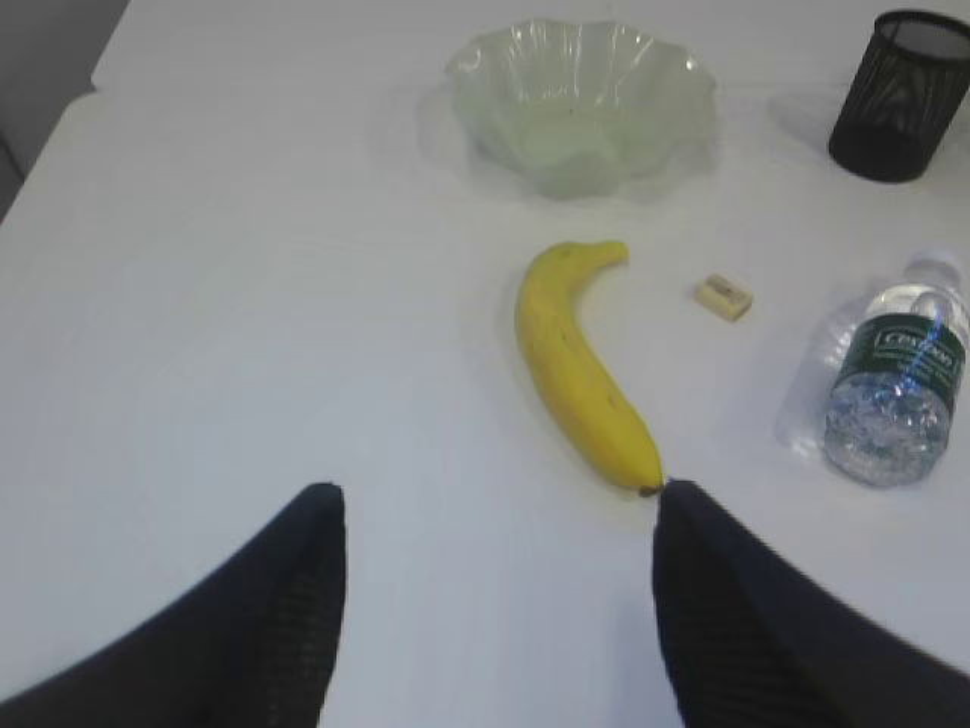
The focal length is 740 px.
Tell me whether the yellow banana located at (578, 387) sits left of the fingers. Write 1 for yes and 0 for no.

0

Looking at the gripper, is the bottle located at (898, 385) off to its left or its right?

right

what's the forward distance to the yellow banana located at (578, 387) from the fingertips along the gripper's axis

approx. 27.0 centimeters

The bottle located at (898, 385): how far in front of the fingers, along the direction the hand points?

approx. 25.1 centimeters

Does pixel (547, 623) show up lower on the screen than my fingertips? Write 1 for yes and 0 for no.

1

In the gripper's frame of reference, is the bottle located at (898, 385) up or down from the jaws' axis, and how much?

8.8 centimeters down

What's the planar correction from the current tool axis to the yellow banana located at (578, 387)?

4.7 centimeters to the right; 9.8 centimeters down

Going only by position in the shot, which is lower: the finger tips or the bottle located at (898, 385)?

the finger tips

